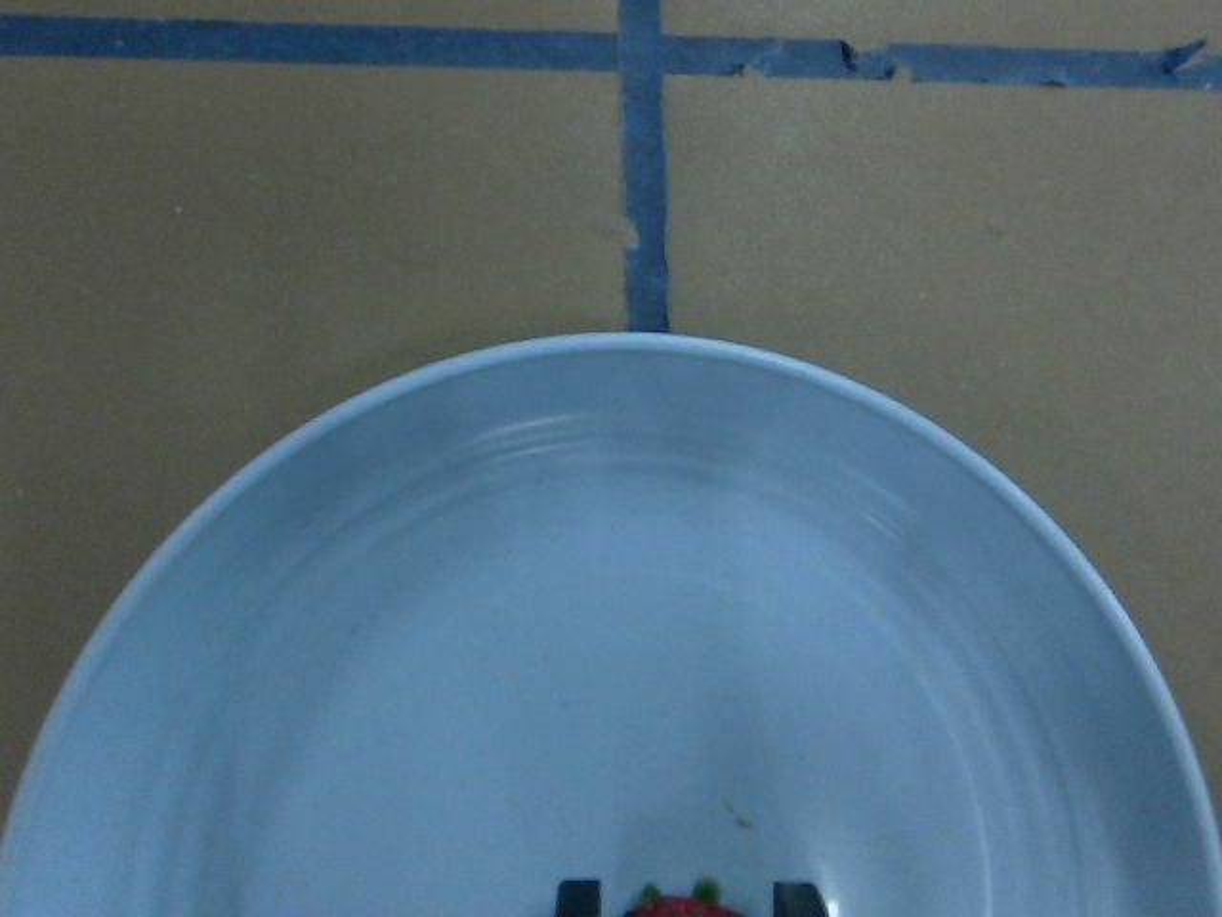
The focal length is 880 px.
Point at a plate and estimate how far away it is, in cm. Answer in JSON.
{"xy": [621, 610], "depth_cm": 17.4}
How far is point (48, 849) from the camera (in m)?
0.14
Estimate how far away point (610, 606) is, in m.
0.17
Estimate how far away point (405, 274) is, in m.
0.18
